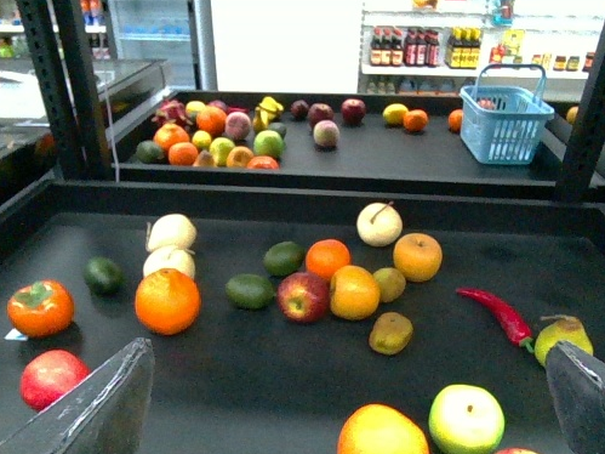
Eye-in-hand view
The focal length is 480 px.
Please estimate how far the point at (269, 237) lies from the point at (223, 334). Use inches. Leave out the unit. 12.2
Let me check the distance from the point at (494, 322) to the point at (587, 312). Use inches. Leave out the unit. 6.7
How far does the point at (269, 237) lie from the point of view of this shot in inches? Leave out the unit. 39.8
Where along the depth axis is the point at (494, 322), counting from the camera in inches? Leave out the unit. 30.4
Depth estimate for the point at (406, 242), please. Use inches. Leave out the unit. 34.7
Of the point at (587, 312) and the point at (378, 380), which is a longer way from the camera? point at (587, 312)
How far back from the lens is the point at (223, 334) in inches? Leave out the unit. 29.2
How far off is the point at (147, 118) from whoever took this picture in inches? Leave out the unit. 62.7
